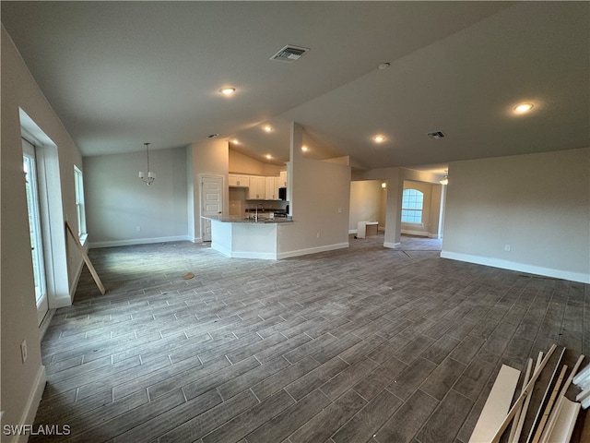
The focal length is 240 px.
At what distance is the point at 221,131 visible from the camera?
5875 millimetres

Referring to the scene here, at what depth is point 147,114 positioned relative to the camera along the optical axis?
142 inches

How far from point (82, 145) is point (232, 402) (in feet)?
19.5

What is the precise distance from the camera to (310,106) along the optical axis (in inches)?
190

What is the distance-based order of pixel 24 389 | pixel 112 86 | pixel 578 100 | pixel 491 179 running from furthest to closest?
pixel 491 179 > pixel 578 100 > pixel 112 86 > pixel 24 389

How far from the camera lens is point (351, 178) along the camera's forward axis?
777 centimetres

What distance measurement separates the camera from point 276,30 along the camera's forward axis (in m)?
1.99

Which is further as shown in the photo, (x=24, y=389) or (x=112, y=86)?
(x=112, y=86)

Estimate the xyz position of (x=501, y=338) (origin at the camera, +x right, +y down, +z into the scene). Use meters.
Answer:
(2.21, 1.25, 2.61)

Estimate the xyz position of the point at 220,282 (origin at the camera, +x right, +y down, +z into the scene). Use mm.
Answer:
(-1252, 1034, 4090)

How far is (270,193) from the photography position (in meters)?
9.49

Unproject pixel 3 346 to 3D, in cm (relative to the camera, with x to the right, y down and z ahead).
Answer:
(-156, 67, 130)

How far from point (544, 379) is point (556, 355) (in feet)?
1.76

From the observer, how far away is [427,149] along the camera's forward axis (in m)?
5.59

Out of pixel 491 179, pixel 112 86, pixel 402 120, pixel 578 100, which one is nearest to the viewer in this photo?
pixel 112 86

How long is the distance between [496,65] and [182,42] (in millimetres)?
3488

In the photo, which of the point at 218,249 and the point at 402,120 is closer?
the point at 402,120

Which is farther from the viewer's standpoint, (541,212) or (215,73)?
(541,212)

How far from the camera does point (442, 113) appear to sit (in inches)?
162

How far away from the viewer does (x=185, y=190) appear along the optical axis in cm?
780

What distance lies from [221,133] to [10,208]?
16.8ft

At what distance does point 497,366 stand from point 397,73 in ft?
11.7

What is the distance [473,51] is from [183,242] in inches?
306
